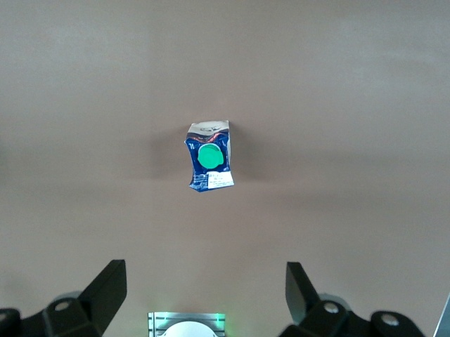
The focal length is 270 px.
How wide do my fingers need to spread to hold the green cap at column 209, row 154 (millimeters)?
33 millimeters.

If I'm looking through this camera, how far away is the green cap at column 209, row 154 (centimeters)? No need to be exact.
37 centimeters.

